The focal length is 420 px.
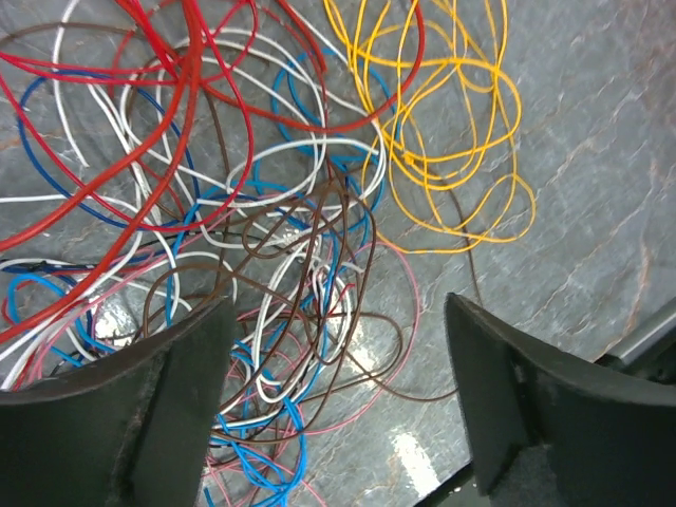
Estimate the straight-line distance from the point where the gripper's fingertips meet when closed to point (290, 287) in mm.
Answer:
85

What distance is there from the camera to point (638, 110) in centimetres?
31.8

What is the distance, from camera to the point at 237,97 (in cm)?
19.9

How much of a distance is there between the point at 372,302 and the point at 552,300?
0.144m

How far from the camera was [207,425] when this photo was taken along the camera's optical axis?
3.47 inches

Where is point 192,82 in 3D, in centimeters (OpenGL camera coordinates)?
(-6.2, 7.1, -17.0)

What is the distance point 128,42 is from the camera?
19.8 cm

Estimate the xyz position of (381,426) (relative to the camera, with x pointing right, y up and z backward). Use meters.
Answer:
(0.024, -0.108, -0.259)

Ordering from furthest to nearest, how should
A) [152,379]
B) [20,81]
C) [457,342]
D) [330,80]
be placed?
1. [330,80]
2. [20,81]
3. [457,342]
4. [152,379]

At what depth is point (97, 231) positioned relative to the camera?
0.651 feet

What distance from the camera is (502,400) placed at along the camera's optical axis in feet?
0.222

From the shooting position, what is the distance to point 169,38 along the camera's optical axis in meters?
0.204

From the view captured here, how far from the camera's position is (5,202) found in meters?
0.186

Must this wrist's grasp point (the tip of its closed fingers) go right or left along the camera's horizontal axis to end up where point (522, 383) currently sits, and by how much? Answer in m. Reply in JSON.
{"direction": "right", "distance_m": 0.033}

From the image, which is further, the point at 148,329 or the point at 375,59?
the point at 375,59

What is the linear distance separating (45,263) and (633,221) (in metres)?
0.393

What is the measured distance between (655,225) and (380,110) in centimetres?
26.1

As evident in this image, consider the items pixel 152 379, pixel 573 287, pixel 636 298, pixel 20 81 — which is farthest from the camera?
pixel 636 298

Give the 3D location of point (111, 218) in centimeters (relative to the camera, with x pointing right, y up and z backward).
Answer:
(-11.3, 1.8, -19.9)

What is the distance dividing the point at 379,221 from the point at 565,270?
156 mm

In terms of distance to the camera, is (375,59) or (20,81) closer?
(20,81)

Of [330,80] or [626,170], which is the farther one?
[626,170]

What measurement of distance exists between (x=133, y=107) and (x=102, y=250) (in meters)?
0.072

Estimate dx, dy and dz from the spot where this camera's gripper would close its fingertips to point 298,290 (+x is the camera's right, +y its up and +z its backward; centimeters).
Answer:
(-2.3, 0.0, -7.1)

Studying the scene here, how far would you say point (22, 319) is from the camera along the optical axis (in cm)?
19.1

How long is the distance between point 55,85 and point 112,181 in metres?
0.047

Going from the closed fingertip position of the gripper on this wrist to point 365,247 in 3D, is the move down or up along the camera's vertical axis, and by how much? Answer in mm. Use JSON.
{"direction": "up", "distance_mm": 23}
